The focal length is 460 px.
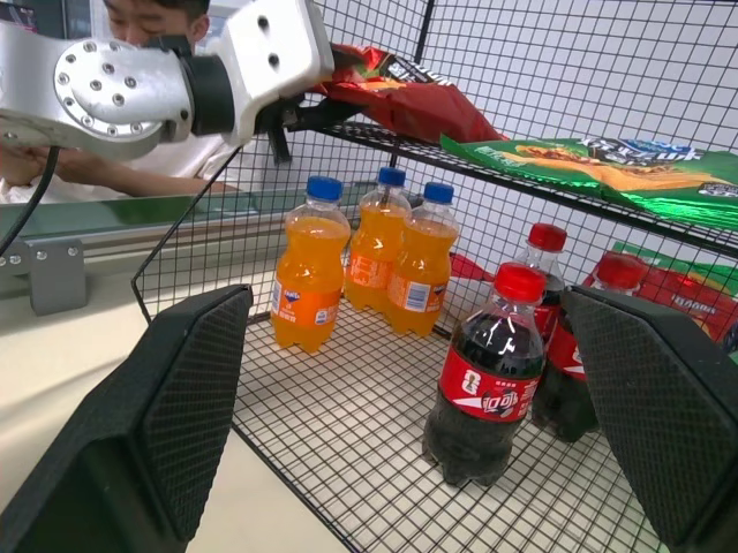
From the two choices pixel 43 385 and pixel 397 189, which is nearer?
pixel 43 385

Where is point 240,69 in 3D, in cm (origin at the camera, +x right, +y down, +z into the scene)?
(-6.6, -11.0, 23.9)

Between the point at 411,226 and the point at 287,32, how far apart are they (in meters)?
0.250

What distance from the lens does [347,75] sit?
0.281 meters

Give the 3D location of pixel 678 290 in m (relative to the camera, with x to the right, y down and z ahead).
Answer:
(0.344, 0.016, 0.495)

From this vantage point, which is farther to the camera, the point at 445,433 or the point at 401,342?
the point at 401,342

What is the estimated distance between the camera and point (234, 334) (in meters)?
0.090

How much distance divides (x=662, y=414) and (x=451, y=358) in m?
0.235

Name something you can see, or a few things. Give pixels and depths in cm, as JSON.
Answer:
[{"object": "bag", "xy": [405, 99], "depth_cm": 28.6}]

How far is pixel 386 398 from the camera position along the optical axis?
0.392 metres

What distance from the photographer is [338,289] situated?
0.414 m

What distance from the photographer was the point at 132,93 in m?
0.227

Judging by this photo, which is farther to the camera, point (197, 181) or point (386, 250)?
point (197, 181)

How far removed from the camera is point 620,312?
0.081 metres

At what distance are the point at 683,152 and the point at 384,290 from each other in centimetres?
29.3

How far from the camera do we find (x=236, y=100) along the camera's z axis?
9.84 inches

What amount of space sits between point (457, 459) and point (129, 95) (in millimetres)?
296

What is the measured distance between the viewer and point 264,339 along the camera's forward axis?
0.437 meters
